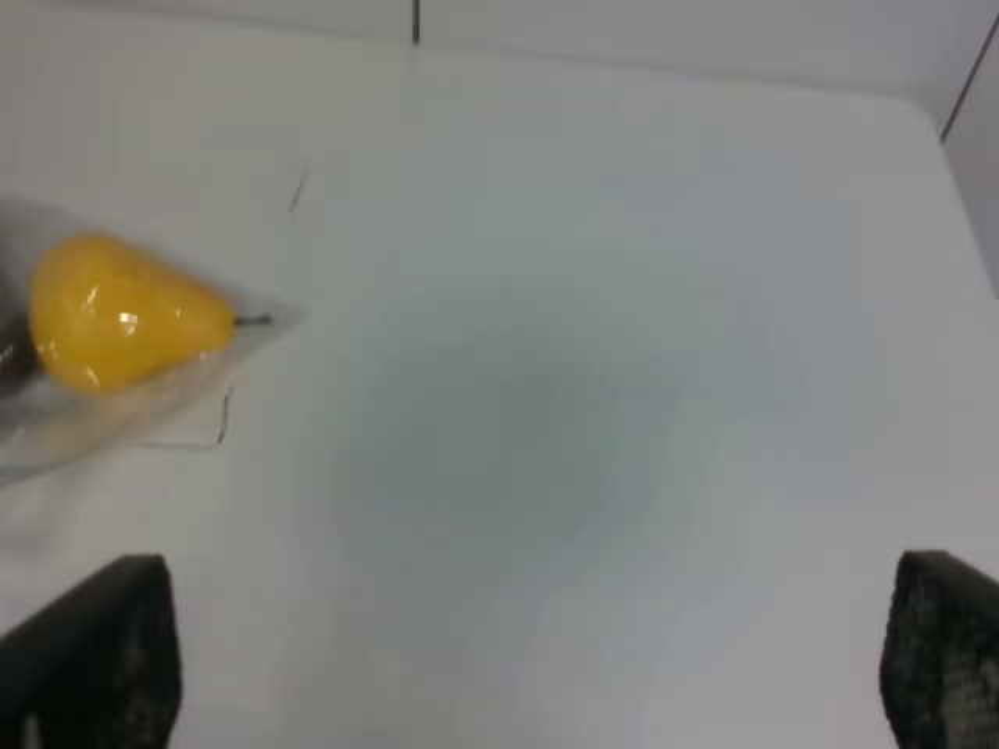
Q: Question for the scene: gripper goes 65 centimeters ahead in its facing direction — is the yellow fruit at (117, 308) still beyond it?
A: no
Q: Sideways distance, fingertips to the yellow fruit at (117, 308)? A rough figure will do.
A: 7 inches left
